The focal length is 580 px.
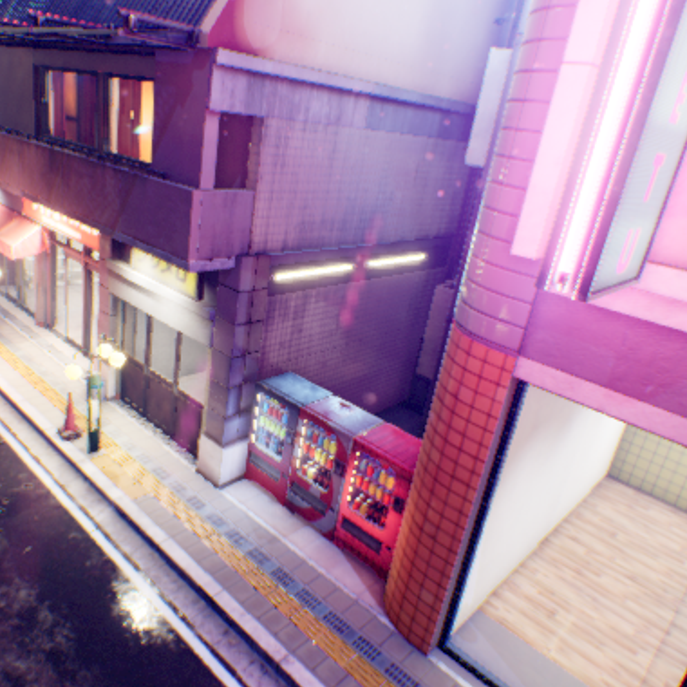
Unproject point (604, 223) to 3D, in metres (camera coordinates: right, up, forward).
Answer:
(1.76, 0.82, 4.16)

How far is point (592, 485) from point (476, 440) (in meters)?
7.57

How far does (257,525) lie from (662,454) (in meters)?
8.75

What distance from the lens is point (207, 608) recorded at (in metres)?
8.28

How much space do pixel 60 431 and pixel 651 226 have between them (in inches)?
416

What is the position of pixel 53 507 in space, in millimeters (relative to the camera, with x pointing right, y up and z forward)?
(-5052, -2838, 9575)

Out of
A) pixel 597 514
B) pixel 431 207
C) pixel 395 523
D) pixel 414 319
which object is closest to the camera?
pixel 395 523

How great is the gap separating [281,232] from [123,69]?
16.0 ft

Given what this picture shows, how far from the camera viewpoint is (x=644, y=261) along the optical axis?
527 centimetres

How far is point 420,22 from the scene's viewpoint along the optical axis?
10669mm

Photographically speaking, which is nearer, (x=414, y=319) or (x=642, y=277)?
(x=642, y=277)

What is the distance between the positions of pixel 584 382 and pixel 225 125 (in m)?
6.78

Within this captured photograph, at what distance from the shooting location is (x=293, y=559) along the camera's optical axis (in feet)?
30.5

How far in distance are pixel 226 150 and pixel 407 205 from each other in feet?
14.5

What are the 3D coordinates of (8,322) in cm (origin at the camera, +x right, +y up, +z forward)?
(-970, 60, 1576)

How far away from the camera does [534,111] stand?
5970mm

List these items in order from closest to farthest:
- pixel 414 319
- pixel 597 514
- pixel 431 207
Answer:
pixel 597 514 < pixel 431 207 < pixel 414 319

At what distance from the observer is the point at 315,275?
10.9 metres

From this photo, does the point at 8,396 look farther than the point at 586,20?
Yes

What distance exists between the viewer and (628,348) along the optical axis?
19.3 ft

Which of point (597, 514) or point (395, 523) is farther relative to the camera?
point (597, 514)

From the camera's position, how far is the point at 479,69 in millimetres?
12760

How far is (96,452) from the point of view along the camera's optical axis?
10.9 meters
